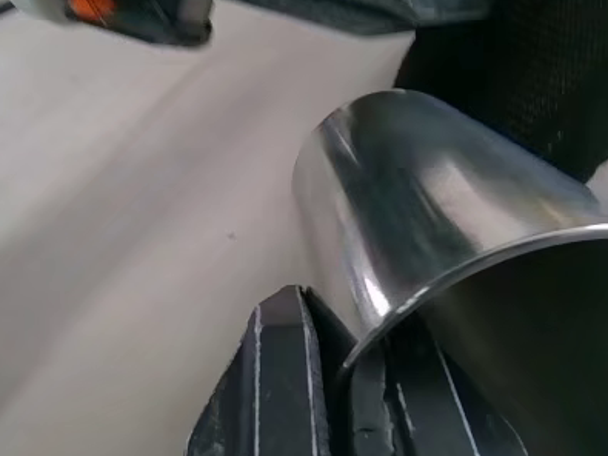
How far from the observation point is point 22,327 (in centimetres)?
22.5

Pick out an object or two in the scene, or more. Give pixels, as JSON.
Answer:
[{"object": "pouch", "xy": [585, 11]}]

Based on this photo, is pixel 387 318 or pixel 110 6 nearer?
pixel 387 318

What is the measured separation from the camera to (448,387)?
0.223 ft

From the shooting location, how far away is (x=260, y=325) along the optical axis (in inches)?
3.06

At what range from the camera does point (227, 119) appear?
0.271 meters

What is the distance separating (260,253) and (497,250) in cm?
14.7

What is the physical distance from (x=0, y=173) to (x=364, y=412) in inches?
11.82

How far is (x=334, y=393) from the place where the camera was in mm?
71

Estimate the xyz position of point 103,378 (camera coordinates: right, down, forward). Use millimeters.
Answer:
(-66, 50, 194)

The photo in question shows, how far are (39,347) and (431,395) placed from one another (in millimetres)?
187

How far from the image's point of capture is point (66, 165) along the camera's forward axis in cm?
29.2

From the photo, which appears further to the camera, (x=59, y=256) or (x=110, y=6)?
(x=59, y=256)

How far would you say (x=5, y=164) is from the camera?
0.315 meters

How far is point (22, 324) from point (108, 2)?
138 mm

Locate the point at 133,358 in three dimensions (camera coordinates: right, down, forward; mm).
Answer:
(-57, 43, 196)

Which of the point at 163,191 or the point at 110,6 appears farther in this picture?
the point at 163,191

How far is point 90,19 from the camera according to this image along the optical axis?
15.2 cm
